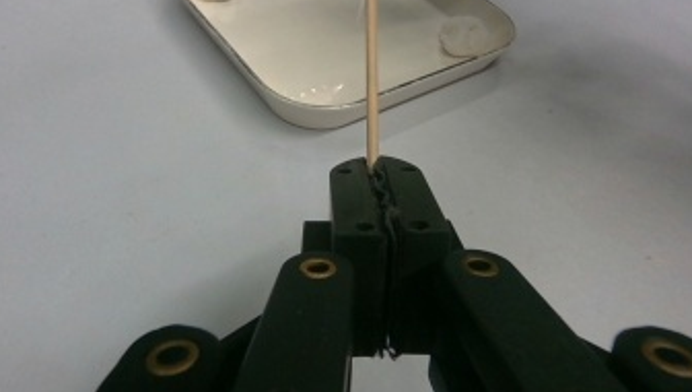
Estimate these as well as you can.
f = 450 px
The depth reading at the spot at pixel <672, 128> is twenty-four centimetres.
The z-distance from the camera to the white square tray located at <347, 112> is nineteen centimetres.
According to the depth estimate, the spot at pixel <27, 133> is eighteen centimetres from the camera.
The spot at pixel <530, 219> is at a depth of eighteen centimetres.
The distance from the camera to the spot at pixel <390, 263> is eight centimetres.
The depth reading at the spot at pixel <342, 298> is six centimetres.
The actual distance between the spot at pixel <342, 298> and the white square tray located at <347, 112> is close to fourteen centimetres.
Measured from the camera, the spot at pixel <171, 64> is twenty-one centimetres away.
